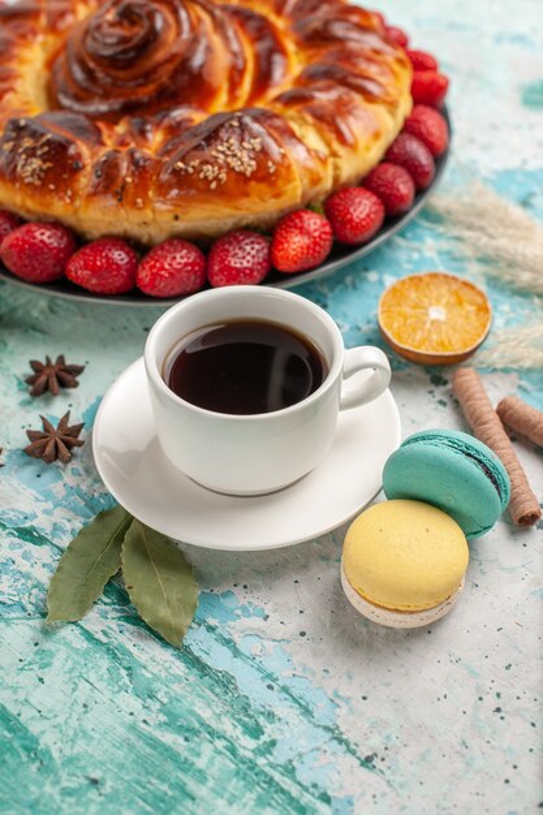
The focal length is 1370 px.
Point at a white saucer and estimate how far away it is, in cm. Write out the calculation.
Position in the image: (228, 513)
Edge pixels: (98, 466), (379, 487)
Span in pixels = sqrt((379 - 98)^2 + (487 - 466)^2) = 282 px
True span ≈ 12.7 cm
Distance from the camera = focal length * true span / span in pixels = 1370 * 12.7 / 282 = 61.7 cm
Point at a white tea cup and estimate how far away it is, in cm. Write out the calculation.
Position in the image: (262, 432)
Edge pixels: (158, 427), (382, 354)
Span in pixels = sqrt((382 - 158)^2 + (427 - 354)^2) = 236 px
True span ≈ 10.3 cm
Distance from the camera = focal length * true span / span in pixels = 1370 * 10.3 / 236 = 59.8 cm
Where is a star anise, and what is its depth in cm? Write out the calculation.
Position in the image: (54, 440)
Edge pixels: (24, 451), (82, 428)
Span in pixels = sqrt((82 - 24)^2 + (451 - 428)^2) = 62 px
True span ≈ 3.1 cm
Distance from the camera = focal length * true span / span in pixels = 1370 * 3.1 / 62 = 68.5 cm
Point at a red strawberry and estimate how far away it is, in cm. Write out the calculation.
Position in the image: (104, 267)
Edge pixels: (67, 270), (137, 264)
Span in pixels = sqrt((137 - 67)^2 + (270 - 264)^2) = 70 px
True span ≈ 3.7 cm
Distance from the camera = focal length * true span / span in pixels = 1370 * 3.7 / 70 = 72.4 cm
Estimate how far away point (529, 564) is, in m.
0.62
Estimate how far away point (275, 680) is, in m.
0.59
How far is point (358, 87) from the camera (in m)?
0.78
